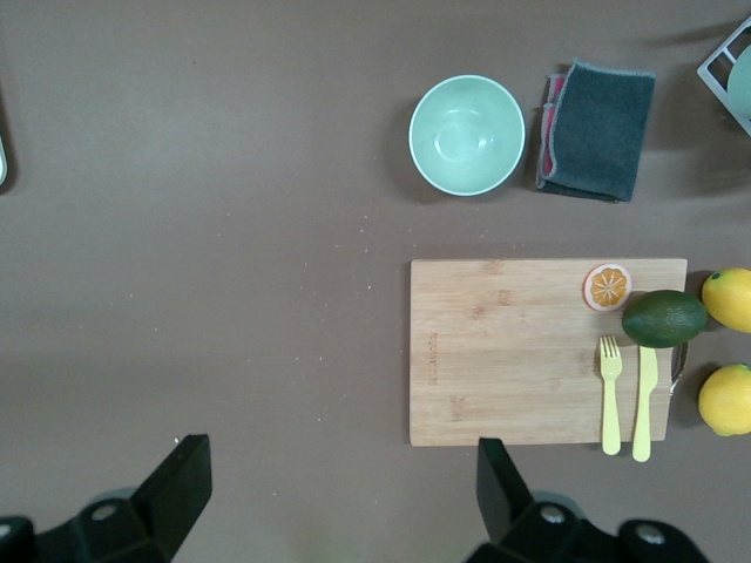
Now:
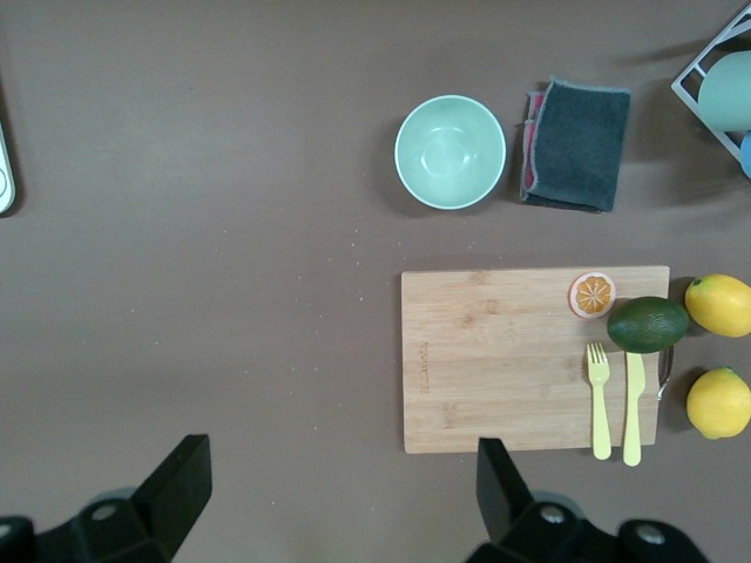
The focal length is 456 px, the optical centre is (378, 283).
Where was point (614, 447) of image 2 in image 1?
[623, 442]
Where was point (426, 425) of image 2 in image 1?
[433, 417]
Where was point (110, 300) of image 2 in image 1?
[108, 284]
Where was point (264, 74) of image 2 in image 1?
[272, 49]
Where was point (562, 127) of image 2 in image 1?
[583, 111]
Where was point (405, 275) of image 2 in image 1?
[415, 263]
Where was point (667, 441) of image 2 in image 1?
[677, 437]
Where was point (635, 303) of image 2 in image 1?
[652, 296]
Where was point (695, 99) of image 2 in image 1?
[722, 85]
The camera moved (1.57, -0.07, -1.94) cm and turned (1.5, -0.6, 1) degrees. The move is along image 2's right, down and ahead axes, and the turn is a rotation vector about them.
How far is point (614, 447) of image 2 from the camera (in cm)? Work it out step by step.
Same point in image 1: (623, 442)
Lens distortion: small
Corrected for the turn = (623, 442) rotated by (-1.5, 0.6, -1) degrees = (634, 452)
Shift in x = 634 − 614 = 20 px
Pixels from centre = 634 − 378 = 256 px
Depth = (focal length × move right − pixels from centre × move ahead) / shift = (456 × 1.57 − 256 × (-1.94)) / 20 = (715.92 − (-496.64)) / 20 = 1212.56 / 20 = 60.6 cm
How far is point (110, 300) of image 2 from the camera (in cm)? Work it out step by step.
Same point in image 1: (108, 284)
Lens distortion: small
Corrected for the turn = (108, 284) rotated by (-1.5, 0.6, -1) degrees = (114, 301)
Shift in x = 114 − 110 = 4 px, too small to triangulate
Estimated depth ≈ 56.7 cm
